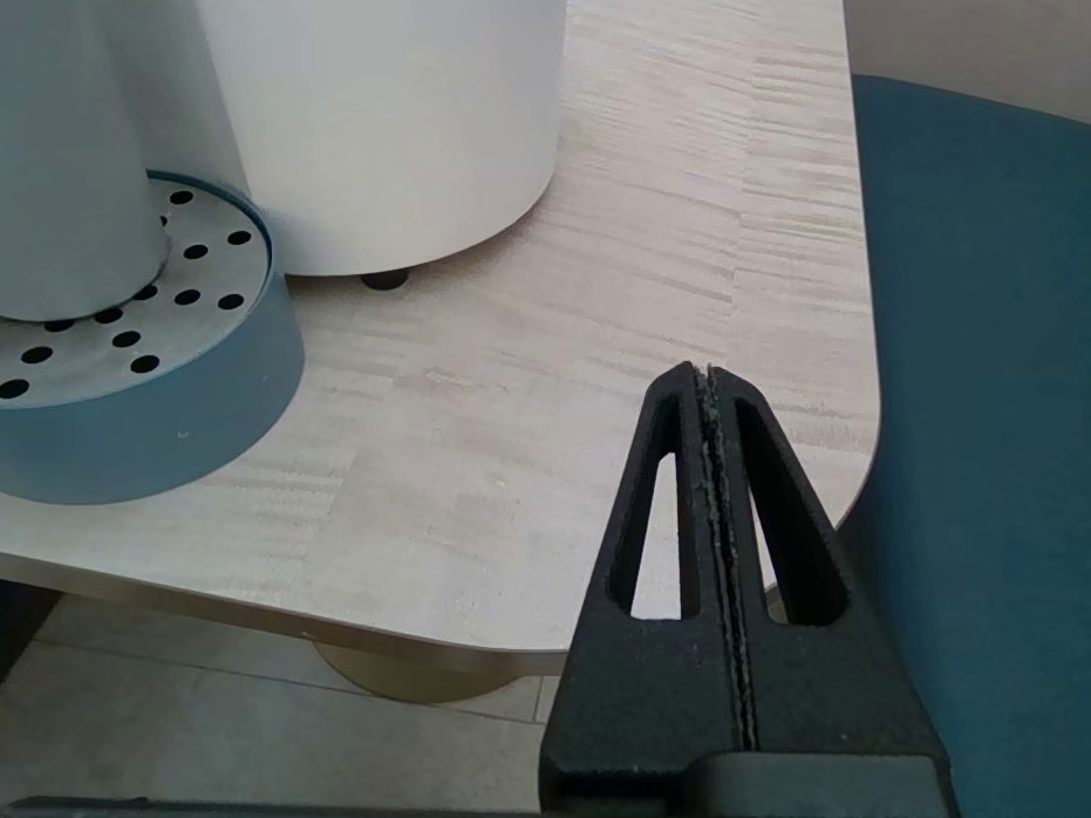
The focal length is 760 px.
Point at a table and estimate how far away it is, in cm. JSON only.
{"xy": [534, 388], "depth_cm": 28.9}
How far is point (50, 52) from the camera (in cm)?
18.7
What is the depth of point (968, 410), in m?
0.64
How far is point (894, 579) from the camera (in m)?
0.55
